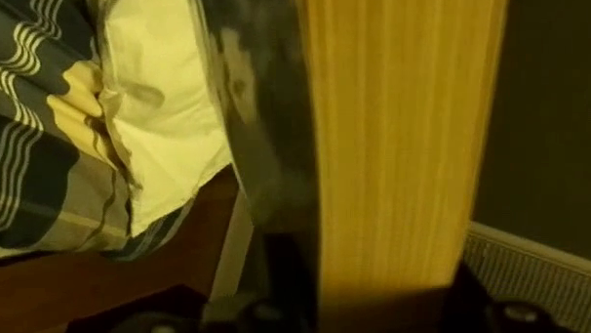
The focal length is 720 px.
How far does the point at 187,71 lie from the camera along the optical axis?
32.57 inches

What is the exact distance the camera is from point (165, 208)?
0.879 metres

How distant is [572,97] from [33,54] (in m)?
2.062

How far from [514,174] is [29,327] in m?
1.639

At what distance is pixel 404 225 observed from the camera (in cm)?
13.0

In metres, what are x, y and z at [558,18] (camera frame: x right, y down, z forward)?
(0.824, -0.467, 2.408)

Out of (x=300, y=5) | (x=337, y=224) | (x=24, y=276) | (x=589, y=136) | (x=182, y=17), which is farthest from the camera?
(x=589, y=136)

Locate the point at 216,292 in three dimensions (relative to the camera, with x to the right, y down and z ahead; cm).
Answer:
(-33.1, 52.8, 295.3)

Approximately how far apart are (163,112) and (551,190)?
1.903 m

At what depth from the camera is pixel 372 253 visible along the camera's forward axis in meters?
0.133

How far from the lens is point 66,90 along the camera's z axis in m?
0.737

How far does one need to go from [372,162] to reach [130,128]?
2.421 feet

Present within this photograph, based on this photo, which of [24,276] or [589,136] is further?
[589,136]

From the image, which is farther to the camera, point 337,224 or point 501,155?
point 501,155

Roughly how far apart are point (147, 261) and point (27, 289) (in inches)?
24.15

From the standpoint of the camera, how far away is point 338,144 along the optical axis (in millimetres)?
114

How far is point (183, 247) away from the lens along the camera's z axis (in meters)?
2.658

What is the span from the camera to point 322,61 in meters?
0.104

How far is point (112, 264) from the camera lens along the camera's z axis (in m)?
2.211

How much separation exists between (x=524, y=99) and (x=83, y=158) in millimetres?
1995

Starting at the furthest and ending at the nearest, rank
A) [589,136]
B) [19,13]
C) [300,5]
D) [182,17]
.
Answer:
[589,136], [182,17], [19,13], [300,5]

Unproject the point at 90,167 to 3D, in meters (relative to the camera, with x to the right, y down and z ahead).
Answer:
(-0.223, 0.001, 0.757)

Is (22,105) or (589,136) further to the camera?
(589,136)
